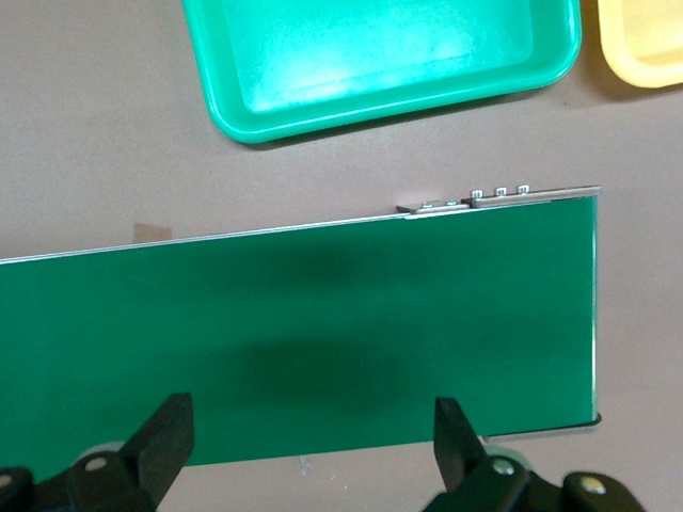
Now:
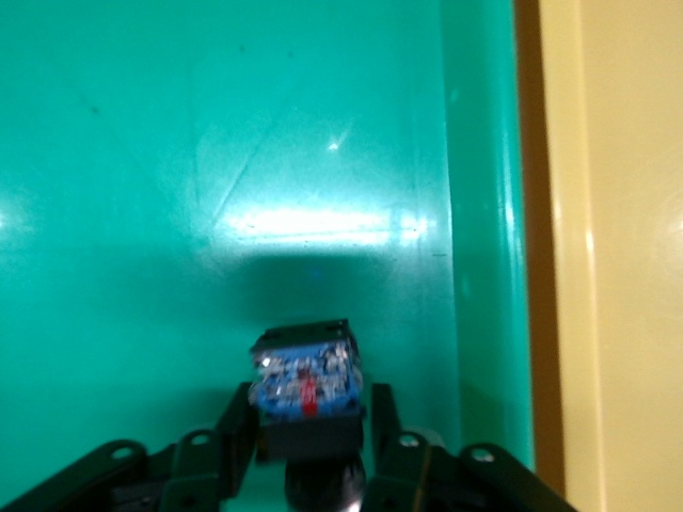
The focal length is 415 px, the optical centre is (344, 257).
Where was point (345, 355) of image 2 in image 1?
out of view
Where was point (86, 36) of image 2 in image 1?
out of view
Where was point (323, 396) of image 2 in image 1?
out of view
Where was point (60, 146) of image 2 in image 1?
out of view
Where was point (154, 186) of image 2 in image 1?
out of view
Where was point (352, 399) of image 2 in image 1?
moved
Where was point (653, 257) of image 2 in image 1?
out of view
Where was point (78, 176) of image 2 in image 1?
out of view
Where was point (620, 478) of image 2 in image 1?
out of view
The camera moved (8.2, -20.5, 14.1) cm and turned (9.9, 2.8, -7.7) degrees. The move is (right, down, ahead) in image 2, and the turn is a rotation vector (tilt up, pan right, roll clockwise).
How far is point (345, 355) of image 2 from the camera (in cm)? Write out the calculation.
Same point in image 1: out of view, so can't triangulate
Depth by eye ~ 13.7 cm
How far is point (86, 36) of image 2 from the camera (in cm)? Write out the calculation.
Same point in image 1: out of view, so can't triangulate
Depth by eye ~ 17.0 cm
